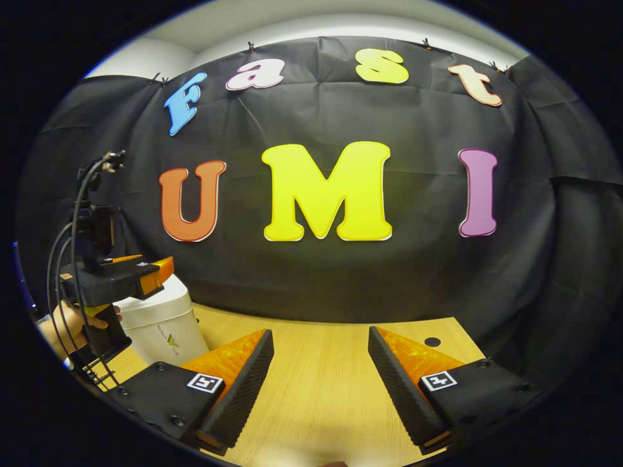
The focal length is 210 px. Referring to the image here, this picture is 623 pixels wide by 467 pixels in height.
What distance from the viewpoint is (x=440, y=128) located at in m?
0.521

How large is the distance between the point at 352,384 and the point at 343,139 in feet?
2.670

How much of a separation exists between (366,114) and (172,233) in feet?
2.952

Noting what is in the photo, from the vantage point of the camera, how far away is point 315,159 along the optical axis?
2.017ft

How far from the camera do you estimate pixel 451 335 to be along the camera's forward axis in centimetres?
53.6

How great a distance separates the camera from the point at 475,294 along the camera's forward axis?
59.5 cm

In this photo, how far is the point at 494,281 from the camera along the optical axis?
0.562 metres

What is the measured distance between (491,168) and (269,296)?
0.977m

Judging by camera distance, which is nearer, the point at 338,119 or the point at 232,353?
the point at 232,353

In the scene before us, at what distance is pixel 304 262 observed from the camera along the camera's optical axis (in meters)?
0.667

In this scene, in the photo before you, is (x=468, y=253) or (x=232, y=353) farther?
(x=468, y=253)

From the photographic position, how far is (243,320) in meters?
0.744

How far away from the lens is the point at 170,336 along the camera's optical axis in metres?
0.325

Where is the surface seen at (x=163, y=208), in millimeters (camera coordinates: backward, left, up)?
(-708, 635, 126)

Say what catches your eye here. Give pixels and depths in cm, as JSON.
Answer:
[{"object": "wooden table", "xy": [320, 364], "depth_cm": 48.9}, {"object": "bin", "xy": [163, 328], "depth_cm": 31.7}]

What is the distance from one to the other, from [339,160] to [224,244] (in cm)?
51.1

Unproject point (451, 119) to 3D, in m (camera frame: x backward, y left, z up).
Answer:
(-0.502, -0.494, 0.480)

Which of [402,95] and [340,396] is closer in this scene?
[340,396]
